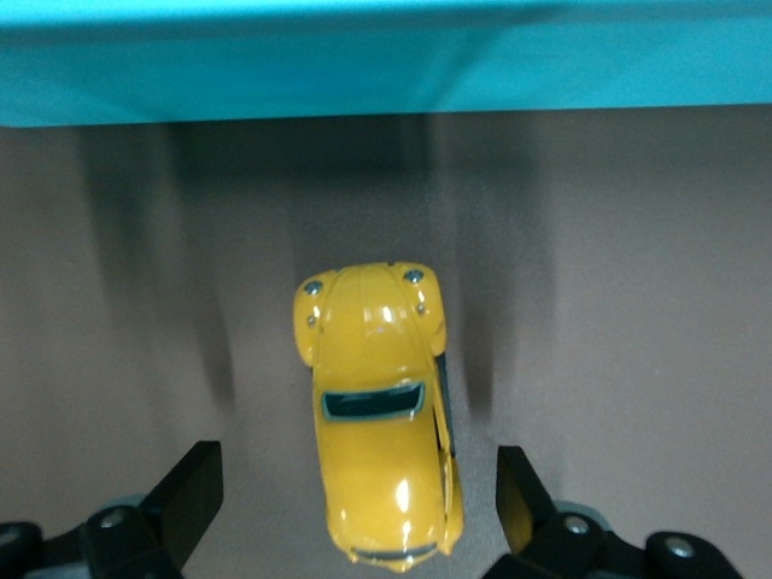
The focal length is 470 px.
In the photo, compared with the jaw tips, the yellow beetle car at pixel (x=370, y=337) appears higher.
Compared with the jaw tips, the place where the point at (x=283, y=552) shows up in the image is lower.
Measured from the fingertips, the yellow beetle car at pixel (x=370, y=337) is 0.058 m away.
